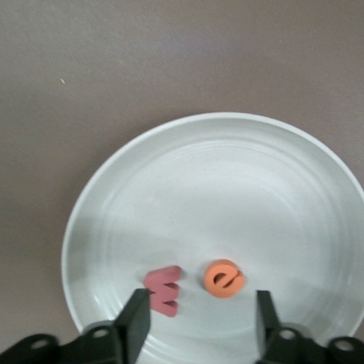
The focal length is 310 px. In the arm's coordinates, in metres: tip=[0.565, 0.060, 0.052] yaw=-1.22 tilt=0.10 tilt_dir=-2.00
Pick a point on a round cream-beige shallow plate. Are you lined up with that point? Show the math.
Round cream-beige shallow plate: at (287, 160)
Going straight down, the gripper lands at: (203, 267)
Error right in the image ≈ 0.054 m
Error up in the image ≈ 0.073 m
Image right, in the arm's axes = (cos(yaw), sin(yaw)) = (cos(-1.22), sin(-1.22)) = (0.344, -0.939)
Image up, in the arm's axes = (-sin(yaw), cos(yaw)) = (0.939, 0.344)
Move = error right · image right + error up · image up = 0.054 · (0.344, -0.939) + 0.073 · (0.939, 0.344) = (0.087, -0.026) m
New position = tip + move = (0.565, 0.060) + (0.087, -0.026) = (0.652, 0.034) m
Distance to move = √(0.087² + (-0.026)²) = 0.091 m
Lined up (within 0.02 m)? 0.091 ≥ 0.02, so no
